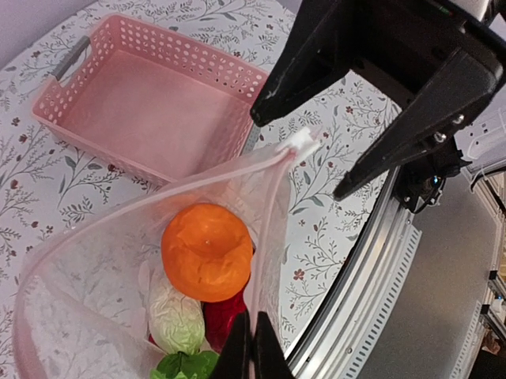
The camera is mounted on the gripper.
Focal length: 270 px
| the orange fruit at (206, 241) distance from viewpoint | 20 cm |
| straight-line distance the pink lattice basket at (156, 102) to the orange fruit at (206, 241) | 29 cm |
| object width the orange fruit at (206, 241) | 7 cm |
